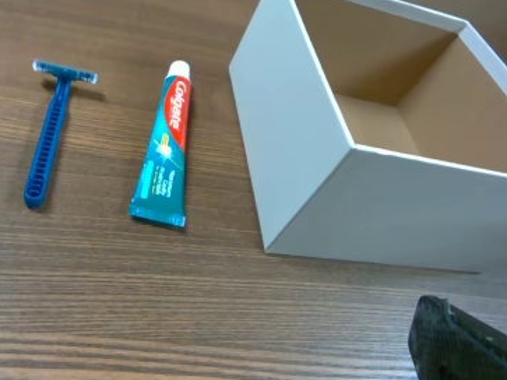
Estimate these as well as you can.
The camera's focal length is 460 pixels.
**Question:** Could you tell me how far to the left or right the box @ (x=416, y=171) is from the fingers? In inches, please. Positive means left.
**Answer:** -4.5

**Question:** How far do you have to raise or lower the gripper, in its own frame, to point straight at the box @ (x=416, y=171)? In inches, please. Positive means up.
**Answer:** -1.4

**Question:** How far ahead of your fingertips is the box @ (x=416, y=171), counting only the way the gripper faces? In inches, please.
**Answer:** 5.3

